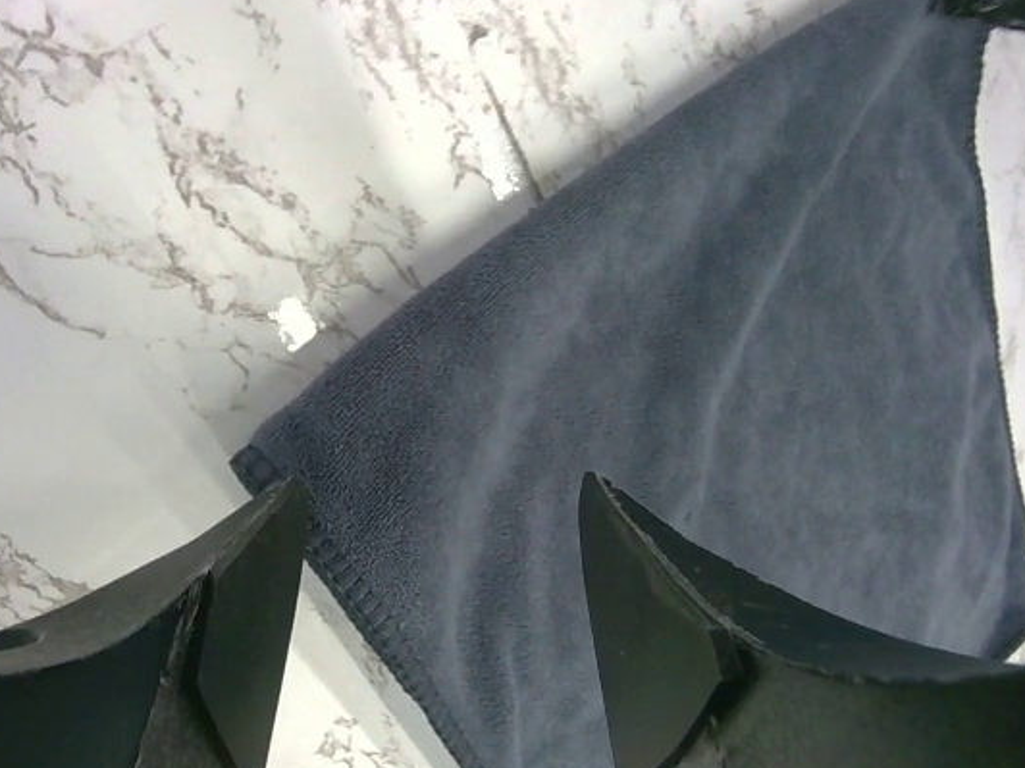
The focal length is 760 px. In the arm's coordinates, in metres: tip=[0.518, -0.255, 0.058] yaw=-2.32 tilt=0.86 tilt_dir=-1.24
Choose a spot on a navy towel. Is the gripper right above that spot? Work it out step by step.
Navy towel: at (740, 324)
Going straight down, the gripper lands at: (379, 460)
Gap right in the image ~ 0.123 m
Gap up in the image ~ 0.027 m
Image right, in the arm's axes = (cos(yaw), sin(yaw)) = (cos(-2.32), sin(-2.32)) = (-0.681, -0.732)
Image up, in the arm's axes = (-sin(yaw), cos(yaw)) = (0.732, -0.681)
Move = gap right * image right + gap up * image up = 0.123 * (-0.681, -0.732) + 0.027 * (0.732, -0.681) = (-0.064, -0.108) m
New position = tip + move = (0.518, -0.255) + (-0.064, -0.108) = (0.454, -0.363) m
Distance to move = sqrt((-0.064)**2 + (-0.108)**2) = 0.126 m
Lined up (within 0.02 m)? 0.126 >= 0.02, so no
